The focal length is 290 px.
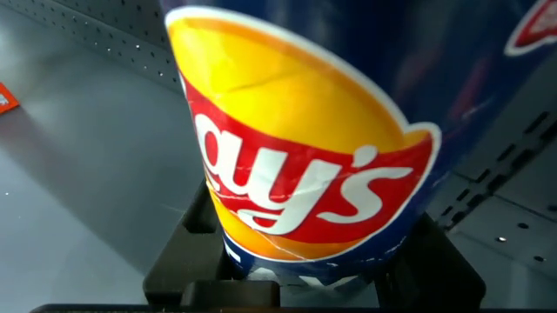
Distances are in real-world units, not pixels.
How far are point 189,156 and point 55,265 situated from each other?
138 millimetres

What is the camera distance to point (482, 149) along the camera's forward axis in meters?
0.17

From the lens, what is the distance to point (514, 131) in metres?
0.16

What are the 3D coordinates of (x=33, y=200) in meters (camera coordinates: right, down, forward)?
(-0.223, 0.042, 0.259)

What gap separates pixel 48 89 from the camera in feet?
1.22

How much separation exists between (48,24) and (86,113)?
0.756 ft

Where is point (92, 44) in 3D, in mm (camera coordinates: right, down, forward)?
(-260, -155, 398)

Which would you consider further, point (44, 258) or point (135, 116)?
point (135, 116)

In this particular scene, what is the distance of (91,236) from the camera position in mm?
233

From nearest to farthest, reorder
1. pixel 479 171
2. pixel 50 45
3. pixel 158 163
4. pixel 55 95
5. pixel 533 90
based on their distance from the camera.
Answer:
pixel 533 90
pixel 479 171
pixel 158 163
pixel 55 95
pixel 50 45

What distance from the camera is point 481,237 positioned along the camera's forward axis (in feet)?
0.72

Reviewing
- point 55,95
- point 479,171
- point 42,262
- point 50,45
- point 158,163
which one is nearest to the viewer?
point 479,171

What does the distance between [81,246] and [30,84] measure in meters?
0.28

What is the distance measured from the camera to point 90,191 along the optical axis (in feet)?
0.86

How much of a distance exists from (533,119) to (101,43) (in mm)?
462

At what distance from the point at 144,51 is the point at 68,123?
12.3 centimetres

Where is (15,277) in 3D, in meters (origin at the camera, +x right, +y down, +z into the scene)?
(-0.196, 0.092, 0.212)

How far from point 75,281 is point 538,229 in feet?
1.07

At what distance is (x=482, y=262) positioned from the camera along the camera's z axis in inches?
8.47

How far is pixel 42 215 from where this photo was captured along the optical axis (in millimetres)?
248

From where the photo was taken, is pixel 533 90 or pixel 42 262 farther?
pixel 42 262

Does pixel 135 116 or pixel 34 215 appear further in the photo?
pixel 135 116

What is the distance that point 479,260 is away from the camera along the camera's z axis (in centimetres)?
21.6
